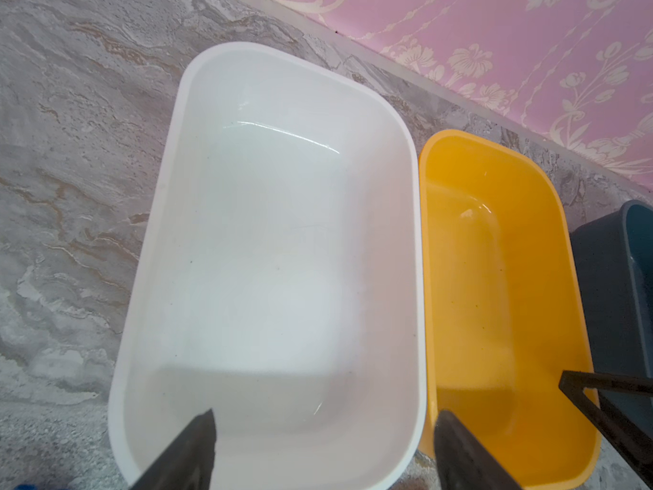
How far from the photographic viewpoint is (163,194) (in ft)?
0.533

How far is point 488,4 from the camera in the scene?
0.315 m

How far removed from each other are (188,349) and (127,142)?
0.460 ft

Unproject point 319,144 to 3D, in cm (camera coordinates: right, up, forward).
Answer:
(-0.7, 8.0, 27.7)

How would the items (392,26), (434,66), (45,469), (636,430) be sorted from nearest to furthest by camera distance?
1. (45,469)
2. (636,430)
3. (392,26)
4. (434,66)

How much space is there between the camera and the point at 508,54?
359 millimetres

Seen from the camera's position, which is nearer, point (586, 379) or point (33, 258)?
point (33, 258)

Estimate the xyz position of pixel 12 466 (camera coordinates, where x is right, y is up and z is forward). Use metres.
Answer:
(-0.161, -0.106, 0.163)

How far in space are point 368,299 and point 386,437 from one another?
0.091 m

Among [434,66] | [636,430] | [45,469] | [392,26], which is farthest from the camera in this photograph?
[434,66]

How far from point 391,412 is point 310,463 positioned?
0.184 ft

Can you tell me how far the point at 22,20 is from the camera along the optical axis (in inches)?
8.55

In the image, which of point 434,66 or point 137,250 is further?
point 434,66

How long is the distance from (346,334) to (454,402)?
11.2cm

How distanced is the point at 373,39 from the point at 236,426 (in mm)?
375

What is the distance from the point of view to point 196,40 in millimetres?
266

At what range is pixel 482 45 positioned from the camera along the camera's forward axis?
1.158 feet

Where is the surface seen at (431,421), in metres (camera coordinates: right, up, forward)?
(0.061, -0.096, 0.187)

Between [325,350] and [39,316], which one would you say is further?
[325,350]

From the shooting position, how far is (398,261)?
227 mm

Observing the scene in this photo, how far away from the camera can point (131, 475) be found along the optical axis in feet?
0.430

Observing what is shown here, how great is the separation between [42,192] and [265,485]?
0.678 ft

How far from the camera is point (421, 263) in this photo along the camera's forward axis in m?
0.213
